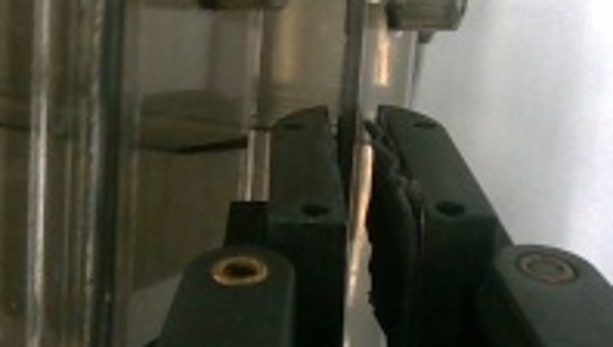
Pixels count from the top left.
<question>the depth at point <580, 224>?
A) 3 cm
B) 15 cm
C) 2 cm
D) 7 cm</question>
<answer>B) 15 cm</answer>
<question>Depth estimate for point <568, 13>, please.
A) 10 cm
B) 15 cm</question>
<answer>B) 15 cm</answer>
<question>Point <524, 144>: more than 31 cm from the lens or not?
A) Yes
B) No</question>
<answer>B) No</answer>
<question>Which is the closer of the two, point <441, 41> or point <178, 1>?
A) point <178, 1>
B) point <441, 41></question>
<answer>A) point <178, 1></answer>
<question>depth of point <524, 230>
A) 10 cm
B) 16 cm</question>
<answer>B) 16 cm</answer>
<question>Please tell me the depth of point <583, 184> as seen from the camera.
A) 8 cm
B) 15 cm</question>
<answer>B) 15 cm</answer>
